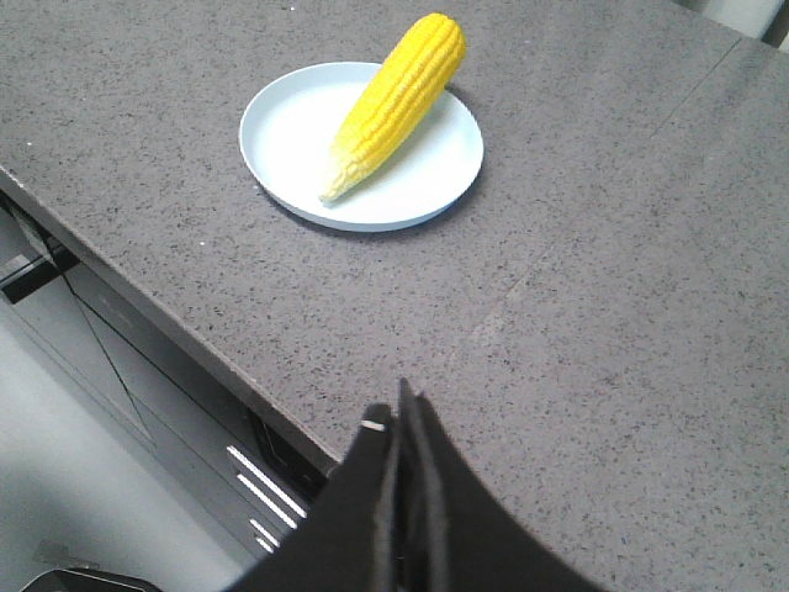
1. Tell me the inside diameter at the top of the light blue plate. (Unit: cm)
18 centimetres
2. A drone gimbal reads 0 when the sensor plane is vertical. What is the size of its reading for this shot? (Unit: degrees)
54 degrees
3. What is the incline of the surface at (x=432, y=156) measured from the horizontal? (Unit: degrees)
5 degrees
